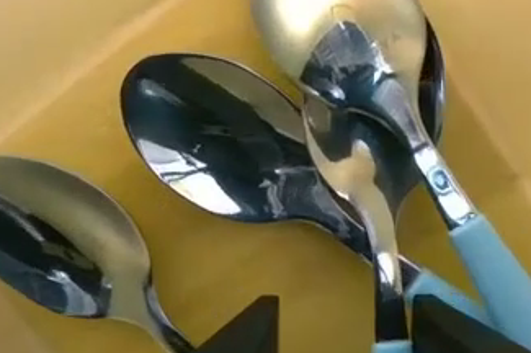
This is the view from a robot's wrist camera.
A stop to keep the spoon at pixel (x=54, y=237) from being dragged toward the gripper should go on which side of the spoon at pixel (x=54, y=237), right or left, in the camera's view?
A) right
B) left
Answer:
A)
From the camera's view, if the gripper moved a little rightward, would the space between it and the spoon at pixel (x=54, y=237) get larger or smaller?
A) larger
B) smaller
Answer:
A)
